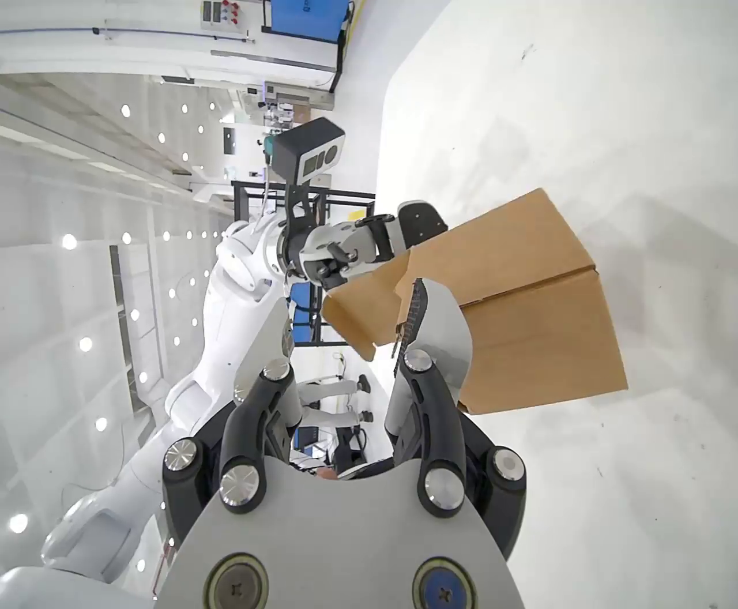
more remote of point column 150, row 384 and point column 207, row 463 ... point column 150, row 384
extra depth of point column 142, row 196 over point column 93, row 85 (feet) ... 5.2
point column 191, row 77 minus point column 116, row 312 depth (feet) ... -4.8
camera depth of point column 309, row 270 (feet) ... 0.9
